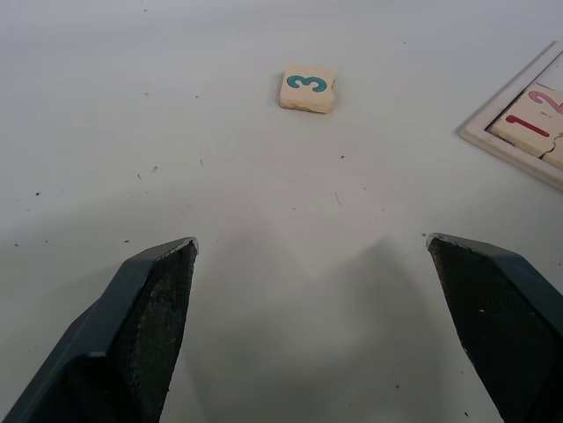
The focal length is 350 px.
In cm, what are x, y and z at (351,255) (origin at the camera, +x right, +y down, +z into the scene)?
(2.4, 1.5, 11.7)

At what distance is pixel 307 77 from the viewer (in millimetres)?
182

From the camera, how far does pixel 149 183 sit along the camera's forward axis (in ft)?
0.424

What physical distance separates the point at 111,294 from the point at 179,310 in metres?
0.027

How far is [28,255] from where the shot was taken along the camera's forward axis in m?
0.105

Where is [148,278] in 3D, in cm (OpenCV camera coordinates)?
(-2.7, 1.4, 7.0)

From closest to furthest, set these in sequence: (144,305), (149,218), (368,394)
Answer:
(144,305) < (368,394) < (149,218)

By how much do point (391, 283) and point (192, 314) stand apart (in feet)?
0.206

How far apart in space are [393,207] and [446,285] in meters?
0.045

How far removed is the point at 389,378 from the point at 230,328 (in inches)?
1.78

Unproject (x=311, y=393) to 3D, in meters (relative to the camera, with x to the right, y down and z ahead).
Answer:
(0.008, 0.047, 0.088)

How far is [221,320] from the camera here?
0.098 m

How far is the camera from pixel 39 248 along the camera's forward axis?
0.351 feet

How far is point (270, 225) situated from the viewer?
0.122 meters

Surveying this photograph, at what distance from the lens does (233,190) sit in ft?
0.429

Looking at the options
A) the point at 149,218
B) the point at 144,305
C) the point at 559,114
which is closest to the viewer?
the point at 144,305

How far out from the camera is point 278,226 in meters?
0.122

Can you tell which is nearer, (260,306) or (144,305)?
(144,305)

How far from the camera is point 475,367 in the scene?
80mm

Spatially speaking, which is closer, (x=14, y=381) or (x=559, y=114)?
(x=14, y=381)

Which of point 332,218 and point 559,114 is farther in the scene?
point 559,114

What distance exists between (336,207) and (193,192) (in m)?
0.053

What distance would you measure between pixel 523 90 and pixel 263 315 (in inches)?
8.38
